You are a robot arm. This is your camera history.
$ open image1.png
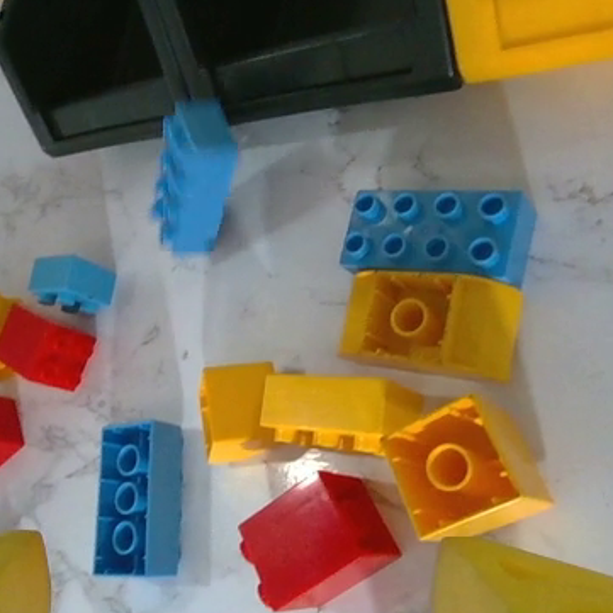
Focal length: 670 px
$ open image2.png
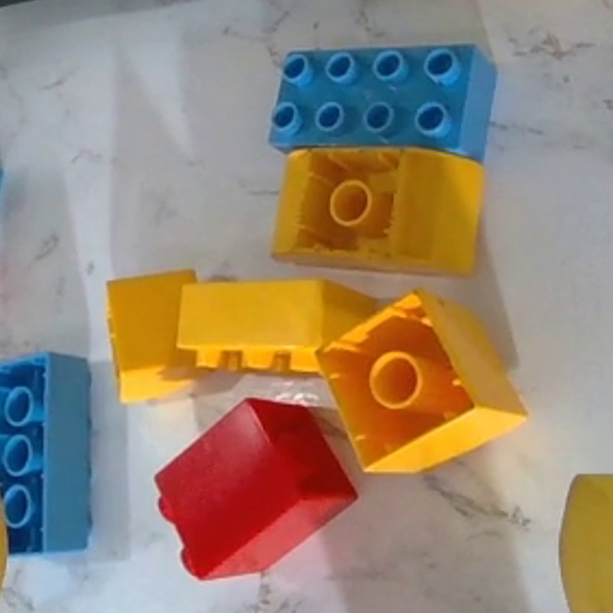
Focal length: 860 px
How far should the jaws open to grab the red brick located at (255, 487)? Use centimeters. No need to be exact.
5 cm.

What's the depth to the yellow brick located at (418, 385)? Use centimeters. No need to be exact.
20 cm.

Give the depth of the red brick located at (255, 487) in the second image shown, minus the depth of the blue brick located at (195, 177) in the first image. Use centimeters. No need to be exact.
-6 cm.

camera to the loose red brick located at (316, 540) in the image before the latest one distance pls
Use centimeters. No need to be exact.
22 cm.

